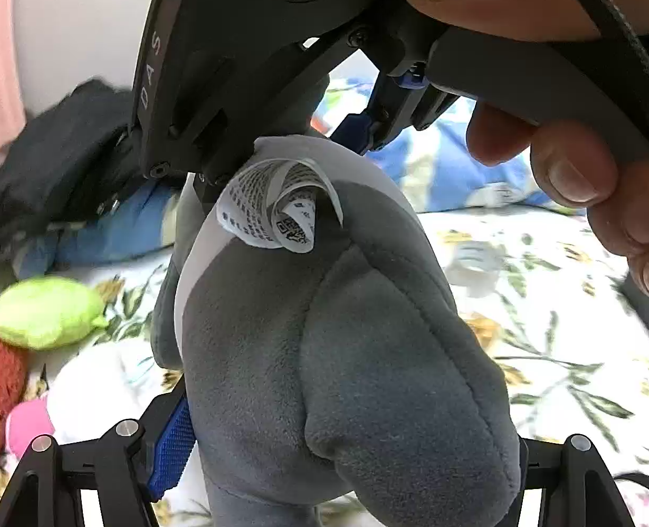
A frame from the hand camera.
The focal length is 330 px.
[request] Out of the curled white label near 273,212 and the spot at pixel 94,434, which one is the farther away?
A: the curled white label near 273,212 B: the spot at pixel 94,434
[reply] B
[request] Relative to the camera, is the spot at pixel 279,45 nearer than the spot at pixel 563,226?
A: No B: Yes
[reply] B
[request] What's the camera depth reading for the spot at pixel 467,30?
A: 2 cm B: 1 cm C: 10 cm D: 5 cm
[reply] D
